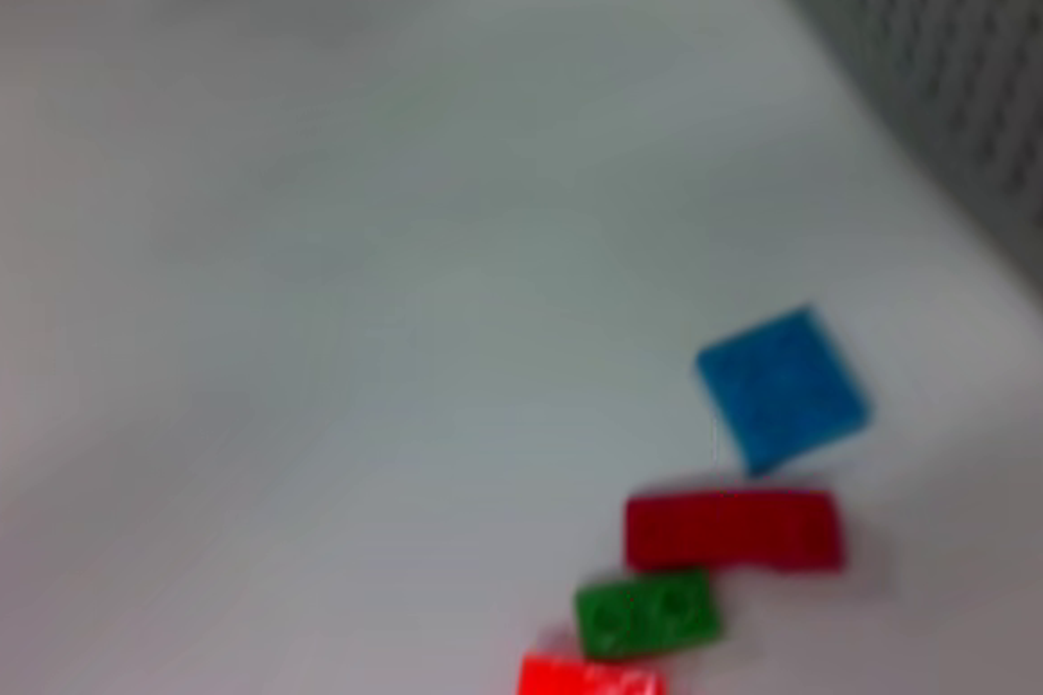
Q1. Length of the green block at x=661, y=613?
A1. 3 cm.

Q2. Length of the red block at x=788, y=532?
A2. 5 cm.

